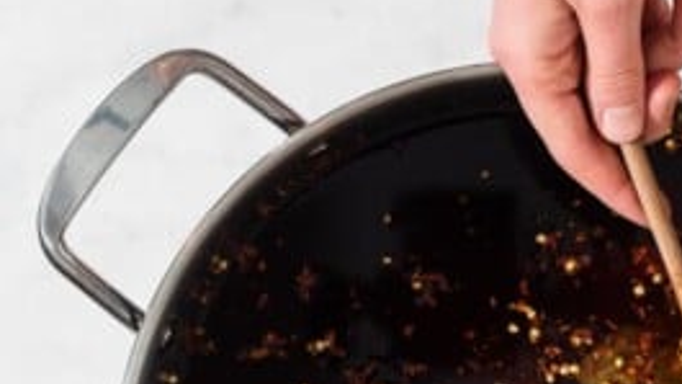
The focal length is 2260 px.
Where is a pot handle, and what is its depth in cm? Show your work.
Position in the image: (111, 145)
Opposite edges: (50, 259), (209, 55)
Span in pixels = sqrt((209 - 50)^2 + (259 - 55)^2) = 259 px
True span: about 9.5 cm
Distance = focal length * true span / span in pixels = 2260 * 9.5 / 259 = 82.9 cm
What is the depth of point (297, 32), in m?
0.895
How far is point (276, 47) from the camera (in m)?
0.895
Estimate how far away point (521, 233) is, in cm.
87.2
